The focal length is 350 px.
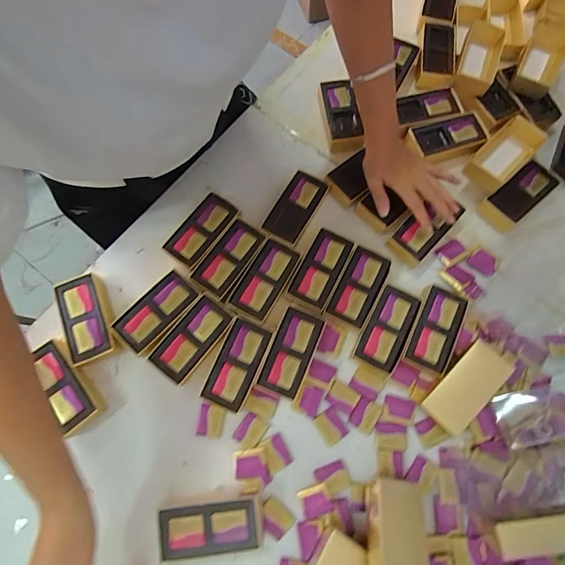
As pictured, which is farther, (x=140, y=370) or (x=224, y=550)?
(x=140, y=370)

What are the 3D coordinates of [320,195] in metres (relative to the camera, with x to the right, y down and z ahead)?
(0.057, -0.129, 0.522)

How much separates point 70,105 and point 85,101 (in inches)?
0.44

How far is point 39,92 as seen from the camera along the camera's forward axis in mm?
193

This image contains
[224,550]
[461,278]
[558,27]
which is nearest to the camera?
[224,550]

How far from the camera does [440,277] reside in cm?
51.2

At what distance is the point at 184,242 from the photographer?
0.498 m

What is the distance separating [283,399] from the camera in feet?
1.538

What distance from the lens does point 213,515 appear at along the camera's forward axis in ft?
1.320

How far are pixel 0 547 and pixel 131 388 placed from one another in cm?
22.6

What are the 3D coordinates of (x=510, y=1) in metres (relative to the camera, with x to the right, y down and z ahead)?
(0.419, -0.518, 0.647)

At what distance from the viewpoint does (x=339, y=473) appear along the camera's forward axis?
0.439 metres

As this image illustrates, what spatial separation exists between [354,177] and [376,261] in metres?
0.263

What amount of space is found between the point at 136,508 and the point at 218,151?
520 millimetres

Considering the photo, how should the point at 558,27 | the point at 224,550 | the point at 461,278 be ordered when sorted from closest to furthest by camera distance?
the point at 224,550, the point at 461,278, the point at 558,27

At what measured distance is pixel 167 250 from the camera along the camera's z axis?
1.627ft

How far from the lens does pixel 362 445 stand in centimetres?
45.4

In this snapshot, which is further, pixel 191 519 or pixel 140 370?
pixel 140 370

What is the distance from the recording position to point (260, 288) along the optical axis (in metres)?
0.480

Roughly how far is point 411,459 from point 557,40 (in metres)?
0.708

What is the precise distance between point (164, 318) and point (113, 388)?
118 mm

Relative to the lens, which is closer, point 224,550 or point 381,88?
point 224,550

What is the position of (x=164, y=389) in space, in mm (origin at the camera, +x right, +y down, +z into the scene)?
(-163, 148, 486)
